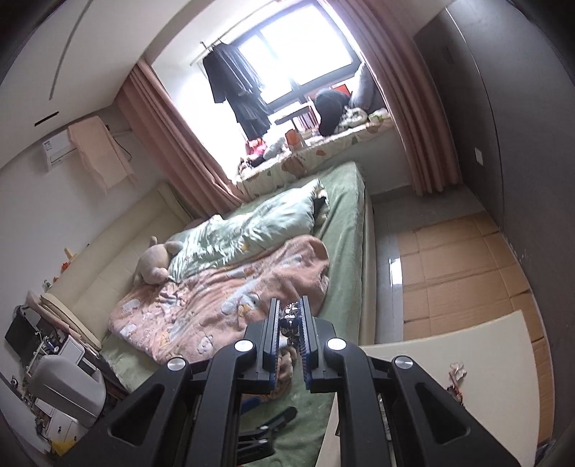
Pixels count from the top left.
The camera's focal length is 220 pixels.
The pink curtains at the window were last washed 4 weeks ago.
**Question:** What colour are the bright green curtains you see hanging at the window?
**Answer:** Pink

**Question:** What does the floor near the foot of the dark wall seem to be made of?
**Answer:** Wood or wood-look tiles

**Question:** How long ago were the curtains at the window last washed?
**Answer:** 4 weeks ago

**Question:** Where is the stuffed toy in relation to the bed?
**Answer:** The stuffed toy is on the bed, at the pillow end.

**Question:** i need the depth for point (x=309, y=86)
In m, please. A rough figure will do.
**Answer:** 2.0 metres.

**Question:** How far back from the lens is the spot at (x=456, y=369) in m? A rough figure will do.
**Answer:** 0.3 metres.

